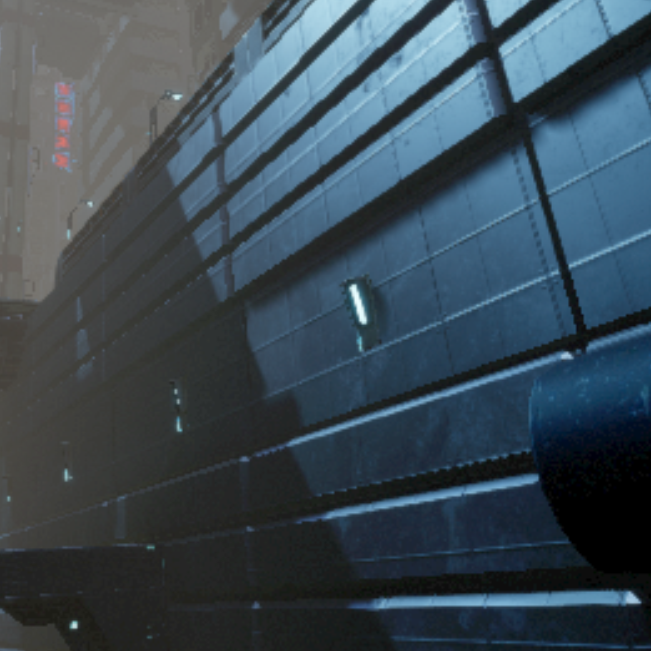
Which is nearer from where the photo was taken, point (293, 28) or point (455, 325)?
point (455, 325)

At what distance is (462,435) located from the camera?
8606 mm

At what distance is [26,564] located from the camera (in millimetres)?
12883

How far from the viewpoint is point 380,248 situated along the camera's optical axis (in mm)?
10118

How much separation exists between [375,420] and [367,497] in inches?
39.7

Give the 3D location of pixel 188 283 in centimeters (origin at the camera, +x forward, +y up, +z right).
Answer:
(1456, 83, -255)

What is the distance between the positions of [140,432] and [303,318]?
611 cm

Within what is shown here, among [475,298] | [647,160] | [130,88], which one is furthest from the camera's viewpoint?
[130,88]

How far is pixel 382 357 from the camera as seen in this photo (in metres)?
10.0

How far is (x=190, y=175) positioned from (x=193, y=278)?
1.96 m

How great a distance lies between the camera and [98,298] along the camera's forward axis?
1834 centimetres

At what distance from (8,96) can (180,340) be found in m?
40.1

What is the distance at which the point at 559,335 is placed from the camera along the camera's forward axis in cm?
792

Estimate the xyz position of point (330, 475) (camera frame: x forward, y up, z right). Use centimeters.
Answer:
(1043, -172, -2)

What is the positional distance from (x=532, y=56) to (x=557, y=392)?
577 centimetres

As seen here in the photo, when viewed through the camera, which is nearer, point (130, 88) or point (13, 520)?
point (13, 520)

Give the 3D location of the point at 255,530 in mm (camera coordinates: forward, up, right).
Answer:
(11842, -2709, -1058)

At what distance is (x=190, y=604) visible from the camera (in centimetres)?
1349

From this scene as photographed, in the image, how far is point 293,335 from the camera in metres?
11.7

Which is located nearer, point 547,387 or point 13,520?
point 547,387

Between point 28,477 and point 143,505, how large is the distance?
29.7ft

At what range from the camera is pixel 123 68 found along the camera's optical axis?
54.5 metres

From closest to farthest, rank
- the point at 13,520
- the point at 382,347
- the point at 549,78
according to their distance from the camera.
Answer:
the point at 549,78
the point at 382,347
the point at 13,520
